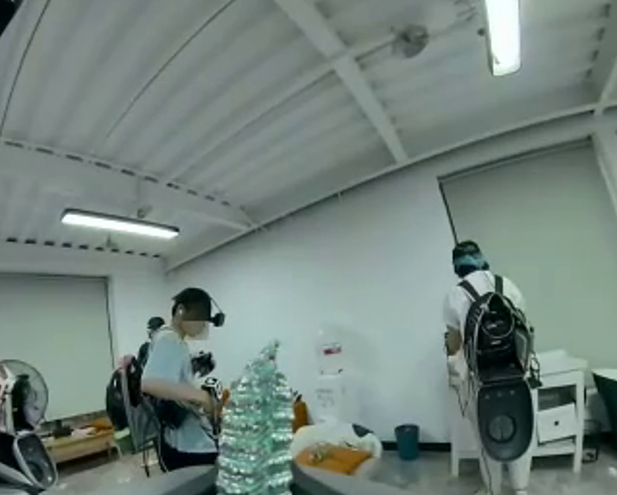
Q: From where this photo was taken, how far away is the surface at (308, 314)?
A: ~311 cm
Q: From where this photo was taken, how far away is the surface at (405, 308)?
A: ~267 cm
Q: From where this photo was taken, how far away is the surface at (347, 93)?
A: ~210 cm
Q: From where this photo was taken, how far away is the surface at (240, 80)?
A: ~179 cm
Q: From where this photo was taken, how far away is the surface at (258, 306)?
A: ~343 cm
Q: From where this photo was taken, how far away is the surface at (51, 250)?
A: ~285 cm
